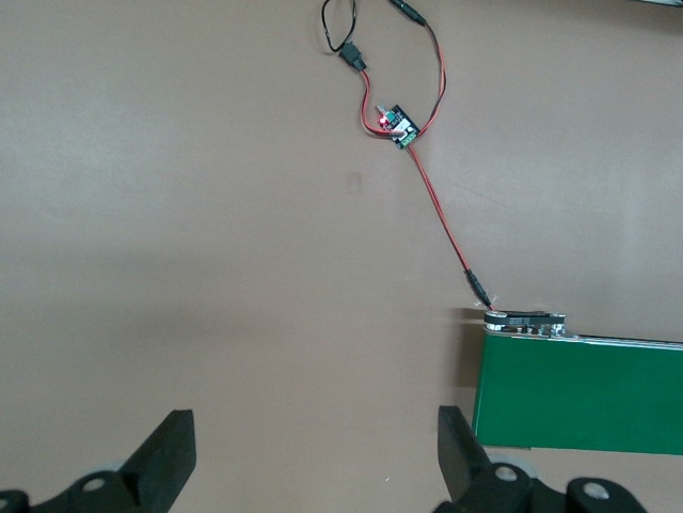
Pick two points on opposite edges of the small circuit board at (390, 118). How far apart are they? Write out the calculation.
Real size: about 6.5 cm
Edge pixels: (379, 105), (411, 142)
Size in pixels = sqrt((411 - 379)^2 + (142 - 105)^2) = 49 px
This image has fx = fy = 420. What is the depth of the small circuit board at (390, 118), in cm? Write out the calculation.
Distance from the camera = focal length * real size / size in pixels = 420 * 6.5 / 49 = 55.7 cm
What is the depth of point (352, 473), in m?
0.613
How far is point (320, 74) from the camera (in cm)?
54.0
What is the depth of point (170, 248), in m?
0.557
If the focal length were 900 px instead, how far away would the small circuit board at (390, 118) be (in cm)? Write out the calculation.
Distance from the camera = focal length * real size / size in pixels = 900 * 6.5 / 49 = 119.4 cm
